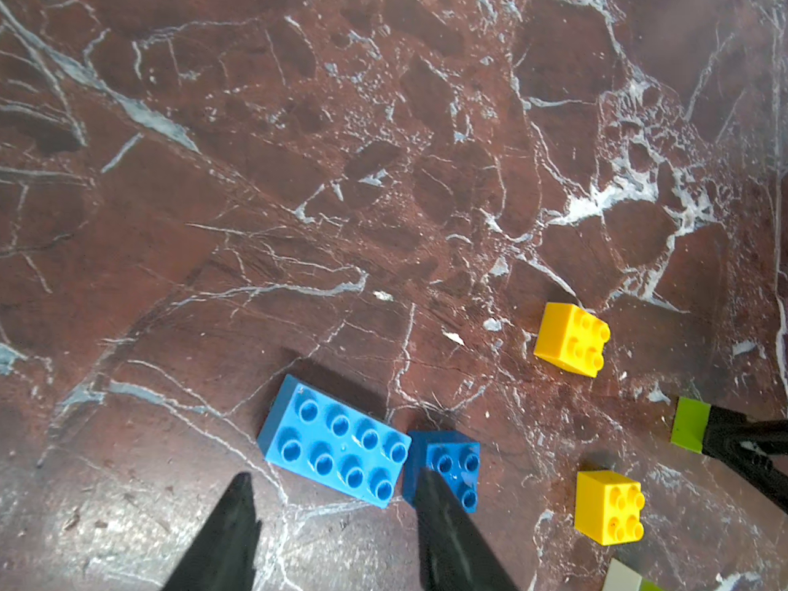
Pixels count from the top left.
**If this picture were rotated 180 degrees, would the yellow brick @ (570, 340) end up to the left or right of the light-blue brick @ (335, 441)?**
Left.

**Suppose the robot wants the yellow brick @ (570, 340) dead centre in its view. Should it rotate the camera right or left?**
Right.

